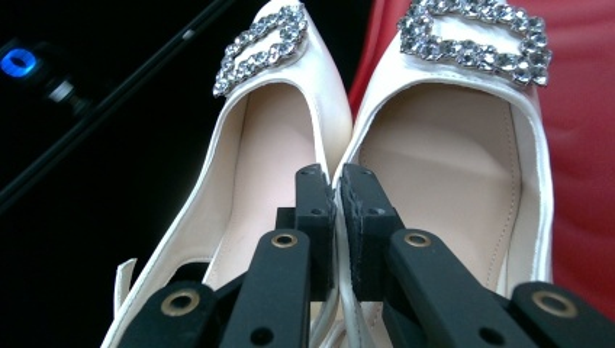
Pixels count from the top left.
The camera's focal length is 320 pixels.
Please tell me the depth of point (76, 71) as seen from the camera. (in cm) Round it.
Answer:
Relative to the camera, point (76, 71) sits at a depth of 92 cm.
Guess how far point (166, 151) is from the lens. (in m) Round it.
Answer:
The z-distance from the camera to point (166, 151) is 1.12 m.
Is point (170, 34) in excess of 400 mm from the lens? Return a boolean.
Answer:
true
